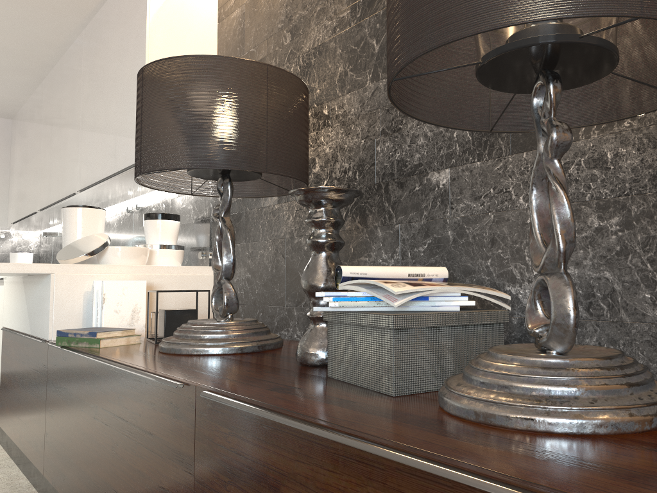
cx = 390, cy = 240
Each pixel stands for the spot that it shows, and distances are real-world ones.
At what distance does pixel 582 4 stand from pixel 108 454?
1706mm

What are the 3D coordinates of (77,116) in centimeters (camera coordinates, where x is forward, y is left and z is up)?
(354, 196, 78)

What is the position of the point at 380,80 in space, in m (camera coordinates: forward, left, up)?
(1.91, 0.03, 0.54)

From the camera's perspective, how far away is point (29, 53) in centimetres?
387

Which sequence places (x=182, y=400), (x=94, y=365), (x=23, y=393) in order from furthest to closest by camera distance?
(x=23, y=393) > (x=94, y=365) > (x=182, y=400)

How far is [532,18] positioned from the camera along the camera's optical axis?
0.77 m

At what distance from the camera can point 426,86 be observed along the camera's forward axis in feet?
4.16

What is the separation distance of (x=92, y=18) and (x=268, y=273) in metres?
2.16

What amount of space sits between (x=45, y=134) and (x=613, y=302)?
4.35 meters

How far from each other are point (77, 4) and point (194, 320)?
90.4 inches

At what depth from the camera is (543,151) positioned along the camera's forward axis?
103 cm

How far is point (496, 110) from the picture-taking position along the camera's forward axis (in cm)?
135

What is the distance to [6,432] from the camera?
290cm

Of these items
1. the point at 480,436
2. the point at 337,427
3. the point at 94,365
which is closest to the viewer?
the point at 480,436

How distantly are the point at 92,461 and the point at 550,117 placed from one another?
171 centimetres

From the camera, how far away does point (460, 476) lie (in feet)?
2.15

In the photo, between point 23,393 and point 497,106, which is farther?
point 23,393

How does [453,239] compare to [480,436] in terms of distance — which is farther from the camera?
[453,239]

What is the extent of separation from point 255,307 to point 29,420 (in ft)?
3.71

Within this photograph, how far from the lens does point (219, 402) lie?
111cm

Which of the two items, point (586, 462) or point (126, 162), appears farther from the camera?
point (126, 162)

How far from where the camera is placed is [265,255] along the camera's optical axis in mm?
2428

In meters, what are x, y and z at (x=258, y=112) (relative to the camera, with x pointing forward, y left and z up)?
(1.80, 0.42, 0.41)
